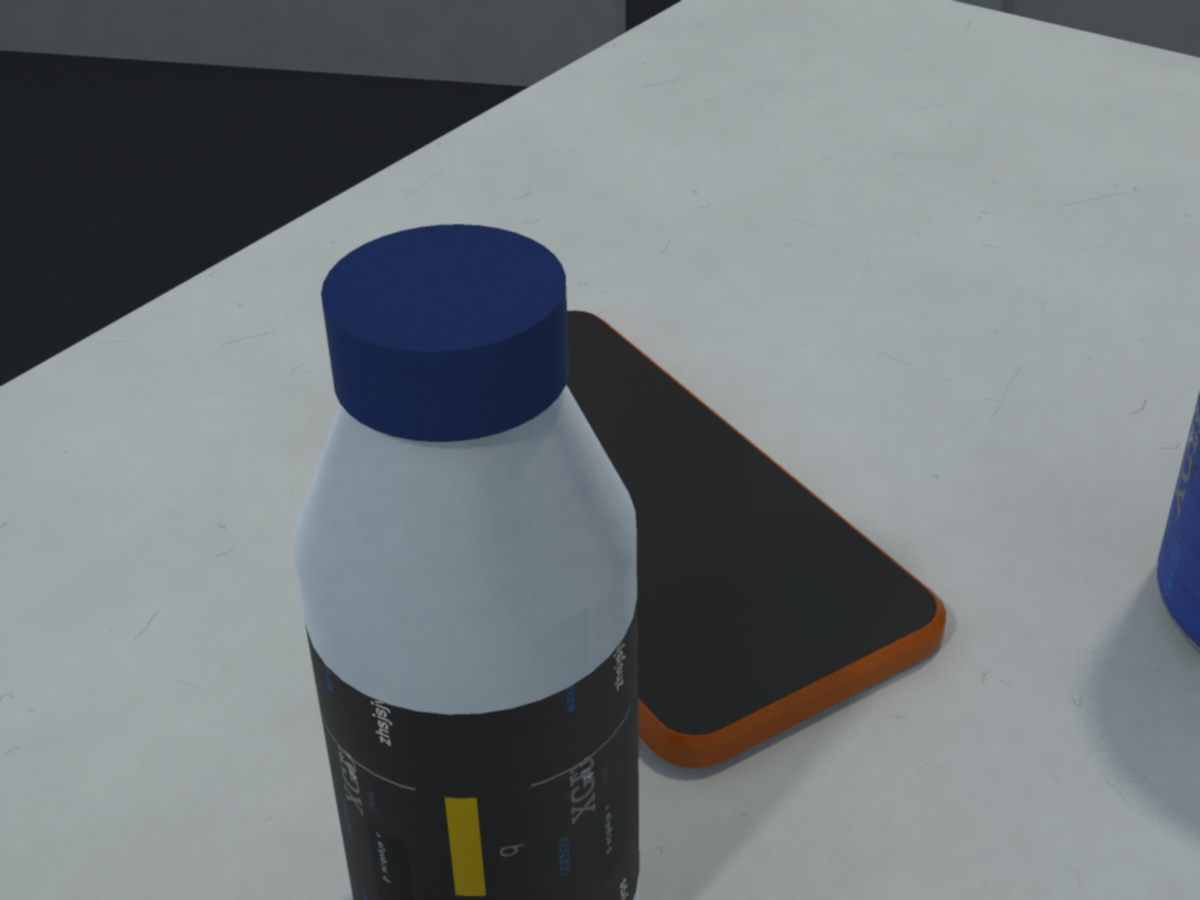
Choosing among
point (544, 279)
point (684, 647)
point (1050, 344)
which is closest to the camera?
point (544, 279)

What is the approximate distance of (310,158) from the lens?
2559 mm

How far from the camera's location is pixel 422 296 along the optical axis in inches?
7.75

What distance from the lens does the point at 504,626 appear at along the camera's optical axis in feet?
0.668

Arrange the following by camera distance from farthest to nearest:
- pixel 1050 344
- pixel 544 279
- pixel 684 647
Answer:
pixel 1050 344, pixel 684 647, pixel 544 279

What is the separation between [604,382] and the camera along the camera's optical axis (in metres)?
0.388

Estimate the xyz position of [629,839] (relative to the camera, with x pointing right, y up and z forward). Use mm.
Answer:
(5, -60, 249)

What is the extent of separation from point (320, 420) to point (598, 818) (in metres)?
0.181

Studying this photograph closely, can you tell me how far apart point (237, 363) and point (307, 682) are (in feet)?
0.390

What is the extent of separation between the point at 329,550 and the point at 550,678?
0.108 ft

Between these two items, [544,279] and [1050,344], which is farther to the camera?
[1050,344]

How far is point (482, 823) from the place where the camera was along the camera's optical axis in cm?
22.4

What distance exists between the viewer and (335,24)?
9.059 feet

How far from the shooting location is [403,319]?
19.3 cm

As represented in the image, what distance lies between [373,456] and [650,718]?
11.8 centimetres

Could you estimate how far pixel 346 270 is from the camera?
202 mm

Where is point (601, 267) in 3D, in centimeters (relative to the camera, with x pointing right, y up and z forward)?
(0.0, 5.0, 44.7)

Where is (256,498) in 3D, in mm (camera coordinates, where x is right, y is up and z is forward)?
(-78, -11, 368)

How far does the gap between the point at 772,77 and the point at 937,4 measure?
0.089 m

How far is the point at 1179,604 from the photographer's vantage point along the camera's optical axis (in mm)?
321

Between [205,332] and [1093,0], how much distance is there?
2.325m

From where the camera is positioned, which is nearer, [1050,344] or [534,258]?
[534,258]
